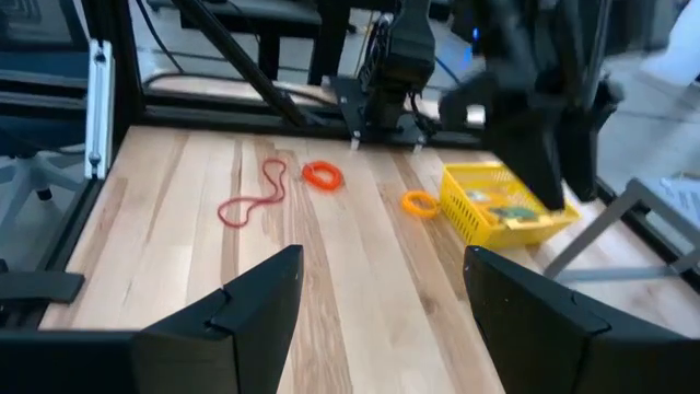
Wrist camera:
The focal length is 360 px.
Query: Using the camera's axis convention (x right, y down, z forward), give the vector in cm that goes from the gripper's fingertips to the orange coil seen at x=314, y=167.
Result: (-5.9, -5.9, 37.2)
